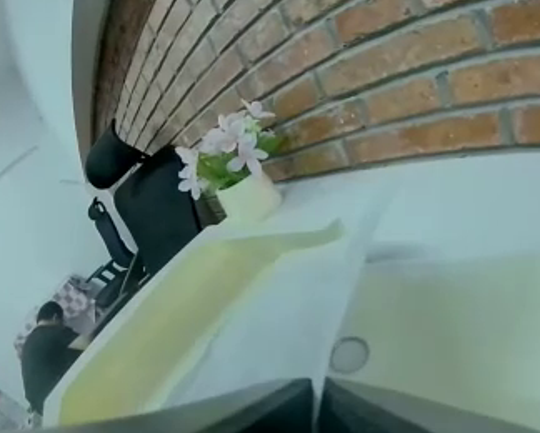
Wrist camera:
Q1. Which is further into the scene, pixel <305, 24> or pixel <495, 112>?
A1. pixel <305, 24>

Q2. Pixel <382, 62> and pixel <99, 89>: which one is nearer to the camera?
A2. pixel <382, 62>

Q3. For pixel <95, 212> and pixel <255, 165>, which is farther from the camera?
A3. pixel <95, 212>

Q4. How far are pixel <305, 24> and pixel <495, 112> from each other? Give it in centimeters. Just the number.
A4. 28.9

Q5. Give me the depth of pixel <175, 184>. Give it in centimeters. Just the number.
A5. 87.6

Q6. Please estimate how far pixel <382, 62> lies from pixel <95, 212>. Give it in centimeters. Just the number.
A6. 259.4

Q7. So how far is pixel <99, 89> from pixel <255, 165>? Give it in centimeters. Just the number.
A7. 114.2

